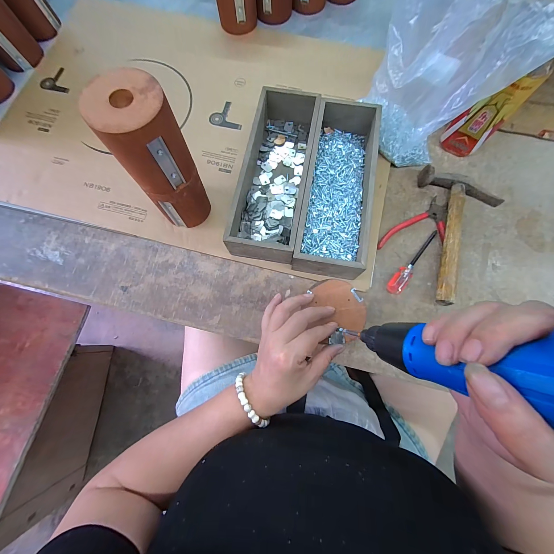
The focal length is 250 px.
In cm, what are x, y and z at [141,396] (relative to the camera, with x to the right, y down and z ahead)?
(-54.4, 48.1, 99.6)

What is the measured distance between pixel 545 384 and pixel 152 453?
318 mm

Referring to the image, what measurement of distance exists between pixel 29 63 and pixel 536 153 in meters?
1.019

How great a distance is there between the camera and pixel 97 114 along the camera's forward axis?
9.10 inches

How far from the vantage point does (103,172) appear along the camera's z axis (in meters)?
0.441

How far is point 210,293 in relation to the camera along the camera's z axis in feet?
1.317

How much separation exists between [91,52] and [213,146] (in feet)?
1.133

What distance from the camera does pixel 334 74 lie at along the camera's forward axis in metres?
0.507

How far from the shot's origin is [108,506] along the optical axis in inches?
8.73

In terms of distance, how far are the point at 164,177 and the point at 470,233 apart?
483 mm

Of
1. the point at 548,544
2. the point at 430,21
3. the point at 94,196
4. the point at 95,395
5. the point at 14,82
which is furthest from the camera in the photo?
the point at 95,395

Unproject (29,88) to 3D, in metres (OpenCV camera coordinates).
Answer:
(-0.500, -0.381, 0.501)

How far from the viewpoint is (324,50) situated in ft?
1.698

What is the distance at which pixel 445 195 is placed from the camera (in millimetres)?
437

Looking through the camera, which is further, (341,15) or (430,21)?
(341,15)

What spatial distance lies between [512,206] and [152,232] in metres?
0.620

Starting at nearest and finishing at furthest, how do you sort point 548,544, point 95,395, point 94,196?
point 548,544, point 94,196, point 95,395

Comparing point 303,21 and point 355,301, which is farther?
point 303,21

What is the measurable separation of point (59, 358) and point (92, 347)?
0.320m

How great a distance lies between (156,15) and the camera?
0.527 metres

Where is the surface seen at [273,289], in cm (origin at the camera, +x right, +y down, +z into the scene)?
(-0.6, 2.0, 40.4)

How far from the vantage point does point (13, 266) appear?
41.2cm
